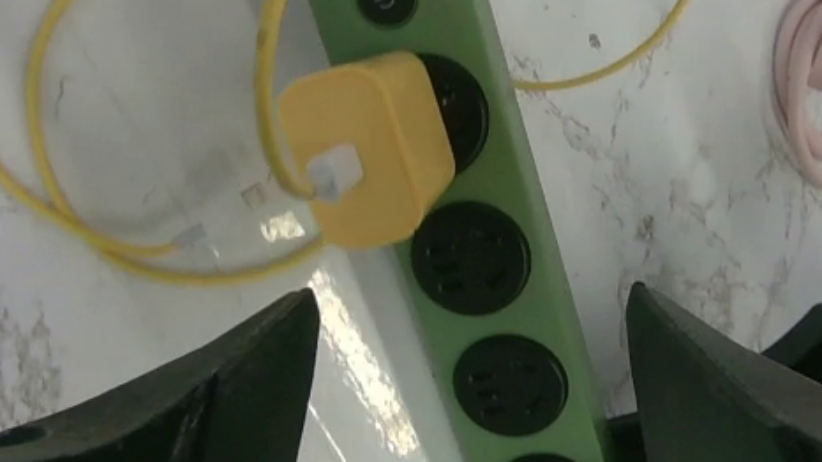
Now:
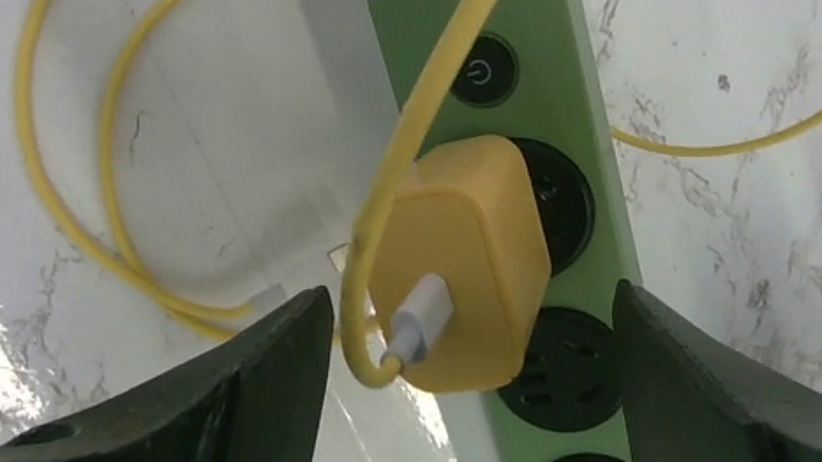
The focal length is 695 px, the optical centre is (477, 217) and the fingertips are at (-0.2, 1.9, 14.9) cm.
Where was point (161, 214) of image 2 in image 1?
[87, 166]
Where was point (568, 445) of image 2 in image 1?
[483, 328]
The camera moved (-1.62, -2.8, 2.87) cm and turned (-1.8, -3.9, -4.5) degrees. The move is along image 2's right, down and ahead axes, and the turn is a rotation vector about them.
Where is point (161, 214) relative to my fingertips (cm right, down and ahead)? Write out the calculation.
Same point in image 1: (87, 166)
Lens distortion: small
With the camera's turn undone = (87, 166) rotated by (1.8, 3.9, 4.5) degrees = (152, 118)
Shift in y = 118 - 214 = -96 px
Pixels from centre = 118 - 217 = -99 px
Depth = (focal length · move down - pixels from centre · move ahead) / shift = (695 · (-2.8) - (-99) · 2.87) / (-96) = (-1946 - (-284.13)) / (-96) = -1661.87 / (-96) = 17.3 cm
Right of the camera = (x - centre x) · depth / focal length = (161 - 477) · 17.3 / 695 = -7.9 cm
Down from the camera = (y - centre y) · depth / focal length = (214 - 217) · 17.3 / 695 = -0.1 cm
Offset = (right, down, depth) - fingertips = (-7.9, -0.1, 17.3) - (-0.2, 1.9, 14.9) = (-7.7, -2.0, 2.4) cm
Would closing now pinch that exact spot? no
